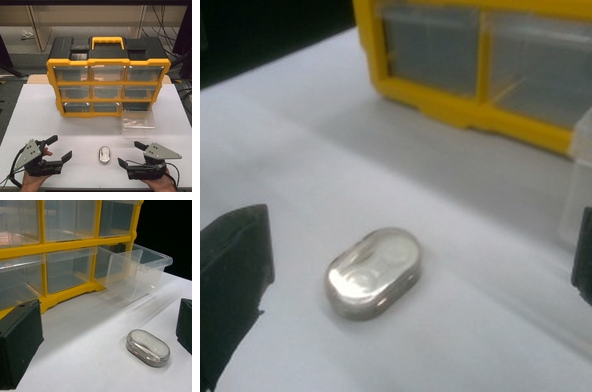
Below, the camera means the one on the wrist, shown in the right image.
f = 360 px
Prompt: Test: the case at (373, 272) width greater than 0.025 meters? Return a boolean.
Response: True

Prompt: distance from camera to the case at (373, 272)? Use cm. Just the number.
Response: 20.6

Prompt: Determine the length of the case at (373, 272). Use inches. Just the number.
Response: 2.5

